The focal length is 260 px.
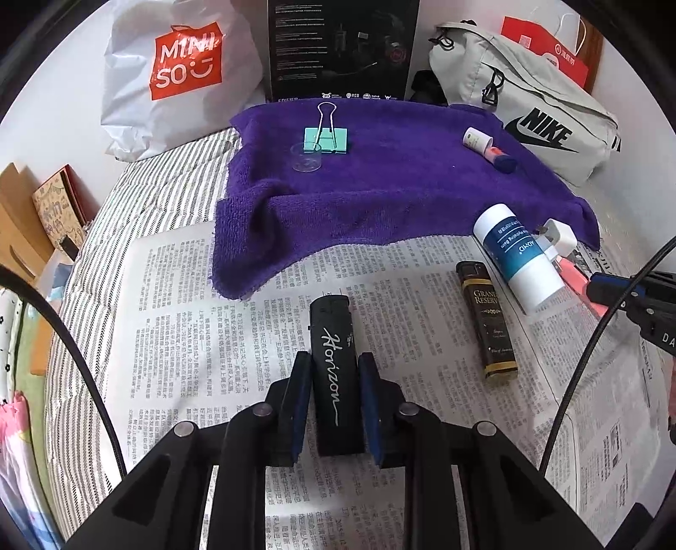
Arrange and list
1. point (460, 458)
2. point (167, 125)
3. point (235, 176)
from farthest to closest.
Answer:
point (167, 125), point (235, 176), point (460, 458)

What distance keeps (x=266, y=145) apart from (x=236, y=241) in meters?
0.133

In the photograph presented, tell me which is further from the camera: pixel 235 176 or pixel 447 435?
pixel 235 176

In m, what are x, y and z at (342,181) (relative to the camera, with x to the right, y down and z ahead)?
(0.007, -0.093, 0.201)

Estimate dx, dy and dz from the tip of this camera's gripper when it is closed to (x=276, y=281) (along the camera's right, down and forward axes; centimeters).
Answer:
(-3.4, -4.2, 2.3)

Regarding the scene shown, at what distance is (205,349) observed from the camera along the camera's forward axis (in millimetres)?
128

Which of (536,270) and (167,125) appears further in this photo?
(167,125)

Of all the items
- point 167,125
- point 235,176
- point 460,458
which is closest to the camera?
point 460,458

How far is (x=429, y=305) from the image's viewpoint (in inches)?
5.84

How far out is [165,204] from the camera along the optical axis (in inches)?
7.77

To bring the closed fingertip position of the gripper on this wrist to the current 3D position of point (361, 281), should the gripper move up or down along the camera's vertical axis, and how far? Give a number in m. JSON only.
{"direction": "up", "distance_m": 0.042}

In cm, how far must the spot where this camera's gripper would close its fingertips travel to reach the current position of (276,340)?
3.2

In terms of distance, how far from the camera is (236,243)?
12.0 centimetres

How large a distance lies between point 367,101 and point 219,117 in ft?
0.619

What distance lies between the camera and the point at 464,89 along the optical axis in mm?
264

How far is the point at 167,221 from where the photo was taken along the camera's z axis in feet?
0.607

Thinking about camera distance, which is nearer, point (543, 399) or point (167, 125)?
point (543, 399)

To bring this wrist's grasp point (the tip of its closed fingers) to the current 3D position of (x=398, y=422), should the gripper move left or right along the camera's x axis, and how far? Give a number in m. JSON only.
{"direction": "right", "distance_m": 0.020}

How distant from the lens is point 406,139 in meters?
0.254

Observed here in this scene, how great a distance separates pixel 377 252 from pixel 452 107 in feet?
1.038

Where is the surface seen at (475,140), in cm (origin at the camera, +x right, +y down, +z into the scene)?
(17.4, -18.8, 24.2)

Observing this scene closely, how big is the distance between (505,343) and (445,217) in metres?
0.091

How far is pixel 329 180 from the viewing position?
202 mm

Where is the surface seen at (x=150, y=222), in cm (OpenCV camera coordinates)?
(-16.5, -6.4, 18.5)

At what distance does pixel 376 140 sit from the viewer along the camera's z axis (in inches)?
9.76

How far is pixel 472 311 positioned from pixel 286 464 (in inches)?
5.12

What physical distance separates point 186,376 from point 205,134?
0.311 m
